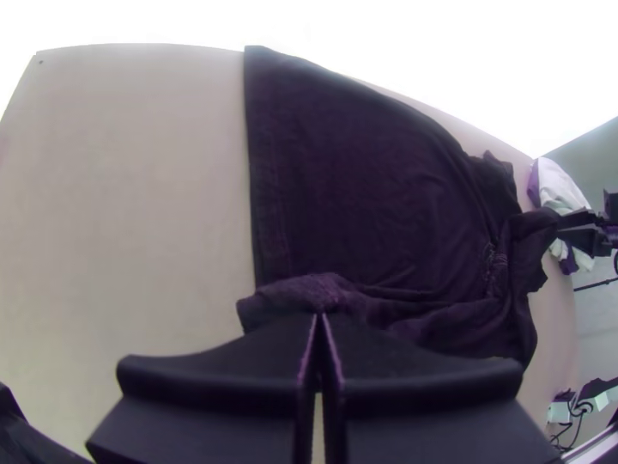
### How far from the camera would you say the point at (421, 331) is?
11.4 inches, roughly.

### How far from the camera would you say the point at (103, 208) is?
8.3 inches, roughly.

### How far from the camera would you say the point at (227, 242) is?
9.9 inches, roughly.

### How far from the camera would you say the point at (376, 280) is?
11.8 inches, roughly.

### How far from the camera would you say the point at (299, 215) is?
11.3 inches, roughly.

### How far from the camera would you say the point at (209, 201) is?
10.0 inches, roughly.

